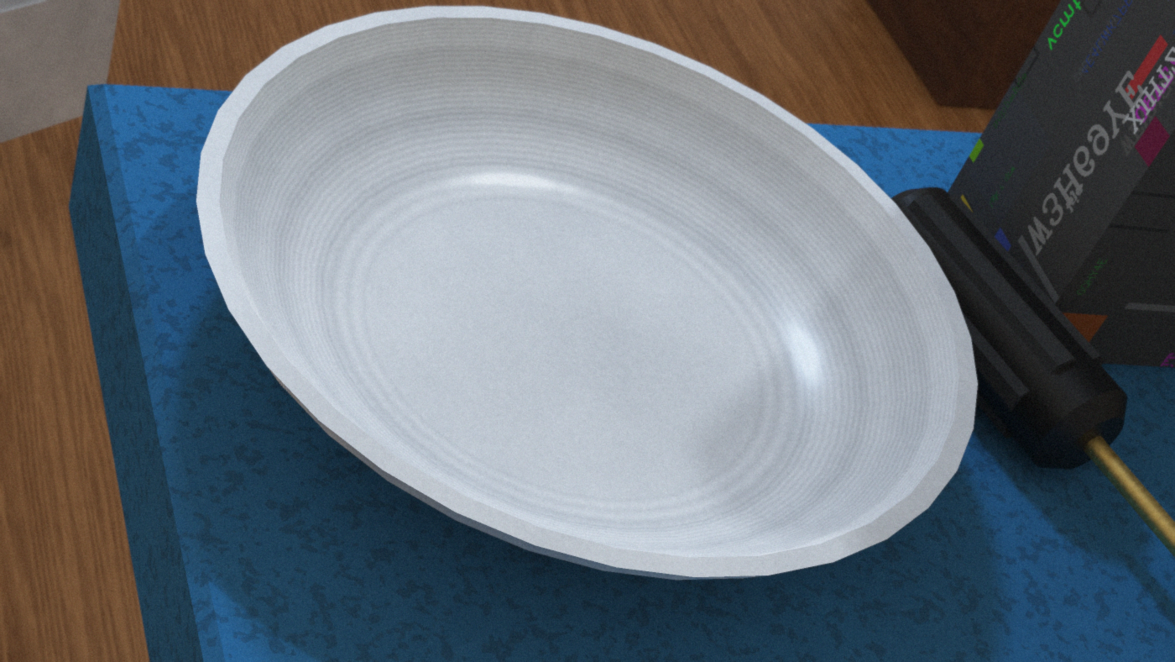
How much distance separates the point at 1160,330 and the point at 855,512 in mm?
96

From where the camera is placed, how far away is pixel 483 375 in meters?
0.248

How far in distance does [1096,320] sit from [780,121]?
64 mm

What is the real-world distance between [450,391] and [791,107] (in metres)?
1.414

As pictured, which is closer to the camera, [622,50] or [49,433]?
[622,50]

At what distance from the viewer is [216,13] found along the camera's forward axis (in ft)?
4.741

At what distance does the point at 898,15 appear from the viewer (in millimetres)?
1768

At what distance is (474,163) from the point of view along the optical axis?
0.280 meters

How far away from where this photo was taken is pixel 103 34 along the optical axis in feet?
3.459

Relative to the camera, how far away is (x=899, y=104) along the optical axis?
1.692 m

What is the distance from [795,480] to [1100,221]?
2.87 inches

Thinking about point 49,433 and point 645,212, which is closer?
point 645,212

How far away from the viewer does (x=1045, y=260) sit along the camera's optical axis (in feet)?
0.958

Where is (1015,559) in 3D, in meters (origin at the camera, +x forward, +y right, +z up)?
(0.262, 0.065, -0.035)

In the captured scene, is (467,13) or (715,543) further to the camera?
(467,13)

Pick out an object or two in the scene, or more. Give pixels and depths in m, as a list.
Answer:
- bowl (586, 293): 0.269 m

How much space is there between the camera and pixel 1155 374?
1.013ft

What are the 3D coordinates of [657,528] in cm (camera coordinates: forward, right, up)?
(23.5, 1.0, -2.7)
